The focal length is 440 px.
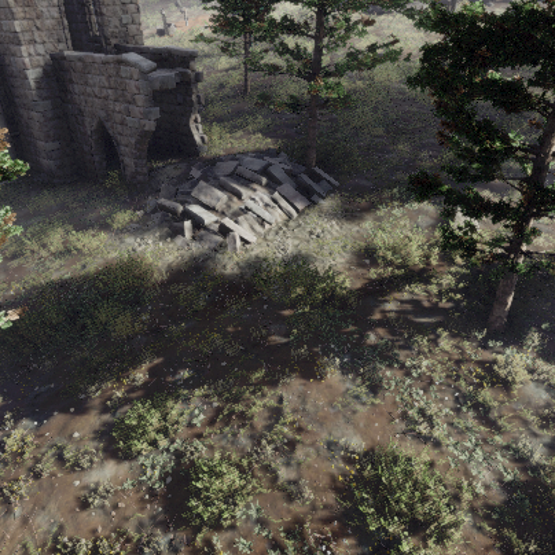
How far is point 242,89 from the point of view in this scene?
24.9 m

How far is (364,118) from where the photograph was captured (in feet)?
68.0

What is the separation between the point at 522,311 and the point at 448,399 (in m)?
3.37

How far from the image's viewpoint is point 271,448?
8242mm

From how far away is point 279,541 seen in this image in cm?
703

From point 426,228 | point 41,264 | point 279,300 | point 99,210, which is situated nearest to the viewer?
point 279,300

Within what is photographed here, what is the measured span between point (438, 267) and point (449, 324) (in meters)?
2.25

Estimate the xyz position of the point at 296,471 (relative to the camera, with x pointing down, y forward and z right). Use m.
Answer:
(3.43, 7.85, 0.30)

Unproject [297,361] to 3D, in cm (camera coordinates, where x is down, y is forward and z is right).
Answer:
(185, 975, 40)

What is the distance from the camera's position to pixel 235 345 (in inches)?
405

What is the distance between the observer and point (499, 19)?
786 cm

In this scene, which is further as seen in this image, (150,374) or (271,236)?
(271,236)

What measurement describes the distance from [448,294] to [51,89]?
678 inches

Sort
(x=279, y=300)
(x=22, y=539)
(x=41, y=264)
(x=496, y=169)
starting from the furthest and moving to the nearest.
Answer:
(x=41, y=264) > (x=279, y=300) > (x=496, y=169) > (x=22, y=539)

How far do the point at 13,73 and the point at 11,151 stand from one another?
3.48 metres

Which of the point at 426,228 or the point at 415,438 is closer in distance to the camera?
the point at 415,438

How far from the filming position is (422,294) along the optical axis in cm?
1140

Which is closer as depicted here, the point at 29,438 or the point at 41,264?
the point at 29,438

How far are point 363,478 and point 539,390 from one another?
407 centimetres

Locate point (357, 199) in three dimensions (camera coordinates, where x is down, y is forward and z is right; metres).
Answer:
(-2.63, 15.11, 2.66)

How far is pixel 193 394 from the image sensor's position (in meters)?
9.42

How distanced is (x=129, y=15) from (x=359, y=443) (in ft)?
66.7

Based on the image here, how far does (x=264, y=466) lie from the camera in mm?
8021
